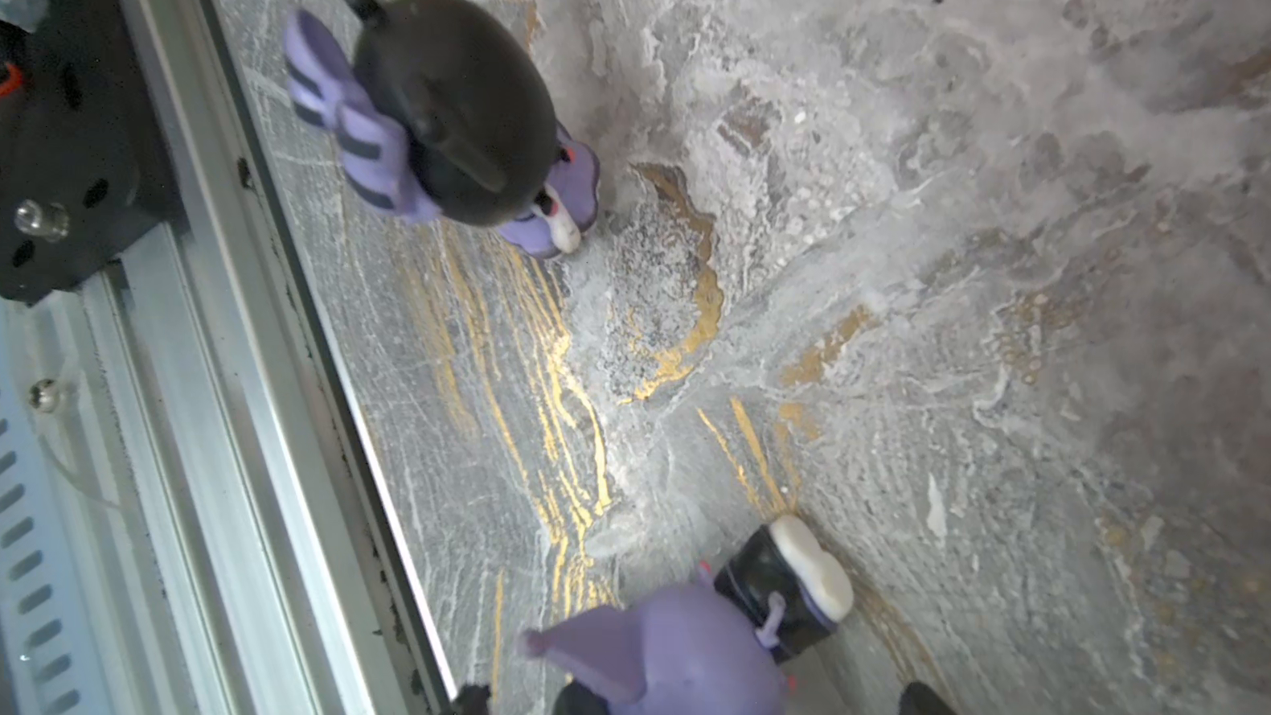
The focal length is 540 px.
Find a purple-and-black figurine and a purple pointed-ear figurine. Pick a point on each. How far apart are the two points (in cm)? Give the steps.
Purple-and-black figurine: pixel (438, 108), depth ≈ 8.3 cm
Purple pointed-ear figurine: pixel (669, 712), depth ≈ 8.6 cm
Offset across the image ≈ 9.5 cm
Depth offset = 8.6 − 8.3 = 0.3 cm
Straight-line distance = √(offset across the image² + depth offset²) = √(9.5² + 0.3²) = 9.5 cm
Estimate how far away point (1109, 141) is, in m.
0.107
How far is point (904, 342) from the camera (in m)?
0.115
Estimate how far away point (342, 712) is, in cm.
14.8
